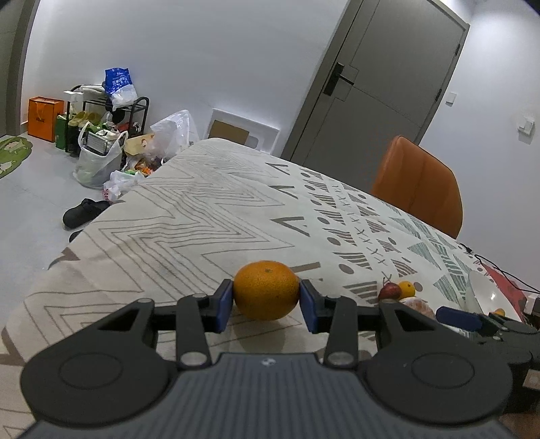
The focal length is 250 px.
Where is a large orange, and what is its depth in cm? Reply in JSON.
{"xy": [266, 290], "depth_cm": 13.3}
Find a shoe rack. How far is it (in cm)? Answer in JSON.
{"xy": [111, 115], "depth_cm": 136.1}
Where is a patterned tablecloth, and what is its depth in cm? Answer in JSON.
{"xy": [203, 216], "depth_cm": 23.7}
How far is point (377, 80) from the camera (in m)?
1.362
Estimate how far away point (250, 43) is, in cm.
128.4
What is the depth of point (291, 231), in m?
0.274
